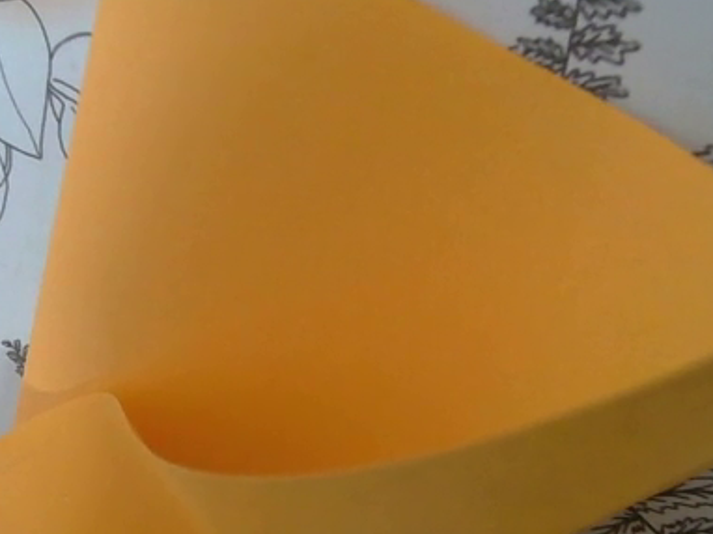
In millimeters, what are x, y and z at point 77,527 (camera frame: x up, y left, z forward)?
(-34, 36, 92)

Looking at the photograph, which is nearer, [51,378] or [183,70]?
[183,70]

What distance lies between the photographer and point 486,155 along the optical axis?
6.3 cm

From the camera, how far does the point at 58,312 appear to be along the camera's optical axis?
0.282 feet

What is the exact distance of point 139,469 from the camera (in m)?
0.086

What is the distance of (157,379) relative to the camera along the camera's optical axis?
0.267 ft

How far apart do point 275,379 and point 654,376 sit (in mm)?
36

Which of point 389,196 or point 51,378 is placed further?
point 51,378

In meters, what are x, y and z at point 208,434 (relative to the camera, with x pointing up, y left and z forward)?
(-0.018, 0.016, 0.080)

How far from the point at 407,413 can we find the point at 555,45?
0.035 metres

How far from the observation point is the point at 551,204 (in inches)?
2.43

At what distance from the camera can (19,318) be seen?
3.60 inches

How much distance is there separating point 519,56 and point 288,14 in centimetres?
2.0

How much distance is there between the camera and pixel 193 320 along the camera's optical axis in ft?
0.254

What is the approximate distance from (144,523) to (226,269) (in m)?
0.036

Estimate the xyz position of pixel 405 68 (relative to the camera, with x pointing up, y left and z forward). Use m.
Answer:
(0.016, -0.004, 0.063)

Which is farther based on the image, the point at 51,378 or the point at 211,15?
the point at 51,378

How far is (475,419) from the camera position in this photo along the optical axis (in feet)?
0.220

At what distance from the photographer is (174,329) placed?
0.258 feet
